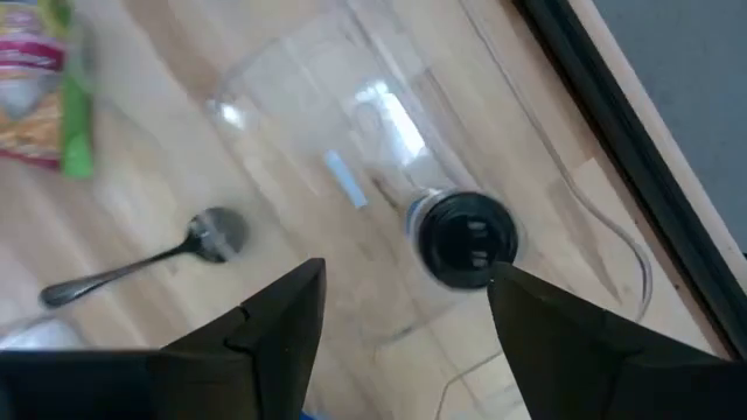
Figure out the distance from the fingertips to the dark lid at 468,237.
6.5 cm
